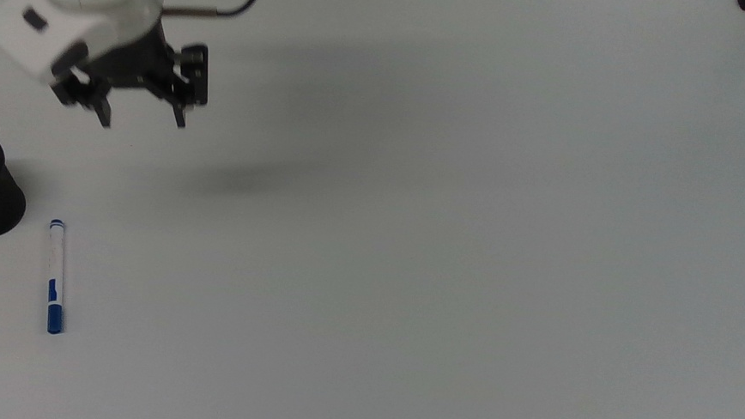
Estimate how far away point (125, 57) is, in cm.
59.0
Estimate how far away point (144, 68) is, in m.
0.612
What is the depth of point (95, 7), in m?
0.521
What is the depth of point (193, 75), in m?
0.654
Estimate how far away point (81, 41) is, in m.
0.537
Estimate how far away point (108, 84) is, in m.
0.652
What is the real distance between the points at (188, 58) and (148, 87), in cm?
4.5
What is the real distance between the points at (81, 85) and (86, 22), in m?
0.175
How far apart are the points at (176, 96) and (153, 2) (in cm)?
13.6
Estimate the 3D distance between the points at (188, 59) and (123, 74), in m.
0.063
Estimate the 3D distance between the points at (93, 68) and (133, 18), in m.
0.075
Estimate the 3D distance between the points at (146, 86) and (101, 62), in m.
0.067
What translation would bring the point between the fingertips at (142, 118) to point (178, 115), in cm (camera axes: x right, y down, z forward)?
3.8, 0.3, -2.4
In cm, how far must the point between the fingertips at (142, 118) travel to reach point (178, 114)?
4.7
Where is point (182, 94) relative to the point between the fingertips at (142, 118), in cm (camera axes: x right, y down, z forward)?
4.6, -1.2, -4.8
